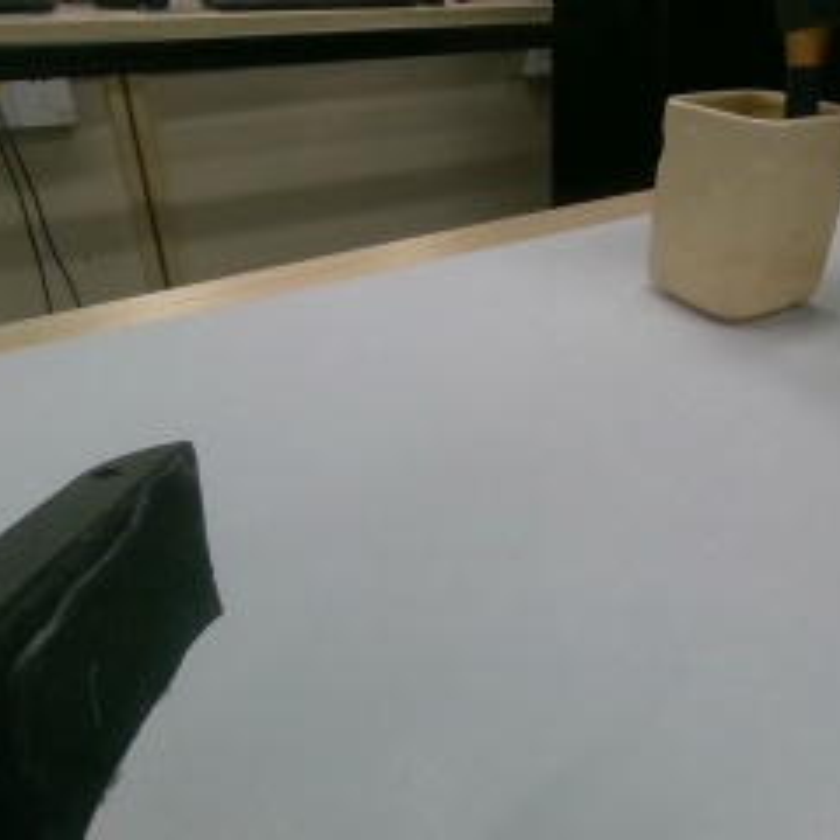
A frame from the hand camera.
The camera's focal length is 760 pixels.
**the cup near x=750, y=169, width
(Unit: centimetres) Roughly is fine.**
10

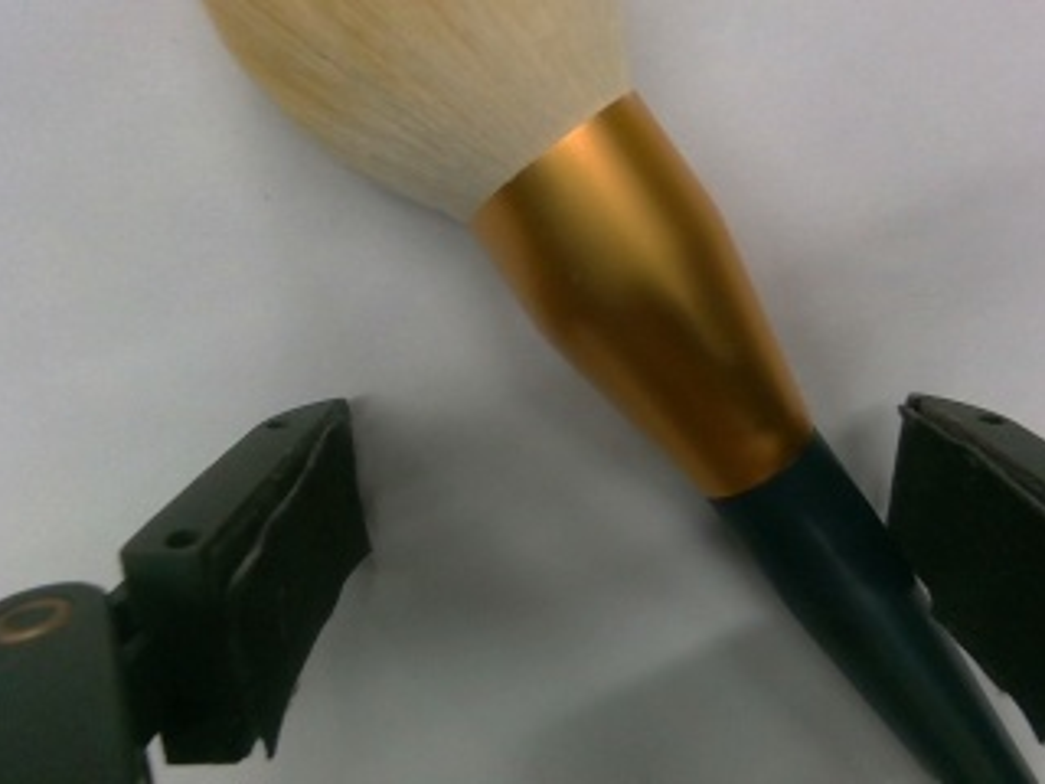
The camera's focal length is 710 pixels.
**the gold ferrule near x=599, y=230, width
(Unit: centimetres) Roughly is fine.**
2

